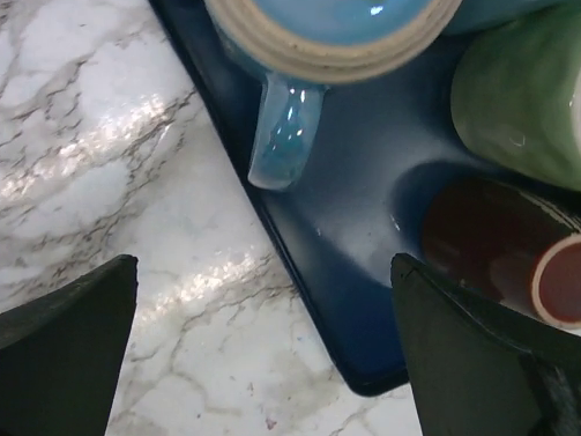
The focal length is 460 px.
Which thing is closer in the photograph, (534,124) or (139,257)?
(534,124)

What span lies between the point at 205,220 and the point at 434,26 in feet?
0.54

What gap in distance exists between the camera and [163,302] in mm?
269

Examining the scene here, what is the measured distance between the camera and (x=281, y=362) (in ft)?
0.94

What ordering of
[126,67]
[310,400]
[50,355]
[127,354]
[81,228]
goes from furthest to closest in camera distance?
[310,400] → [127,354] → [81,228] → [126,67] → [50,355]

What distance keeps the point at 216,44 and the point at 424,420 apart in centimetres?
19.5

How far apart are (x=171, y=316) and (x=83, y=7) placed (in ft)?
0.57

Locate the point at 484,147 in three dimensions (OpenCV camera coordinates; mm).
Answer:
(100, -36, 234)

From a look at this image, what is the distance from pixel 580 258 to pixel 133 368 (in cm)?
24.7

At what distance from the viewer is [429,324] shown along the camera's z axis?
0.11m

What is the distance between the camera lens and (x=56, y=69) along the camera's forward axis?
229 mm

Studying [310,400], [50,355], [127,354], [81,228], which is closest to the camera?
[50,355]

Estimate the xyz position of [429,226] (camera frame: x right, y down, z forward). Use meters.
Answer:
(0.079, 0.005, 0.261)

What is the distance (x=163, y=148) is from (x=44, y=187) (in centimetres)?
6.9

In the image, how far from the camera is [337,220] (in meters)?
0.26

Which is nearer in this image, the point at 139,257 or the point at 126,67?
the point at 126,67

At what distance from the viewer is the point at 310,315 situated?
0.882 ft

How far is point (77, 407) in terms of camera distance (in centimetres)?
10.5

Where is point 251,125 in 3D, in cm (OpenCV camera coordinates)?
(-2.1, -4.9, 24.1)

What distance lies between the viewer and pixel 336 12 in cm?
12.5

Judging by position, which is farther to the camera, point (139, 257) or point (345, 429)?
point (345, 429)

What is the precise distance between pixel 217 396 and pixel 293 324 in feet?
0.23

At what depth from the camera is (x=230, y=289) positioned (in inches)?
10.66
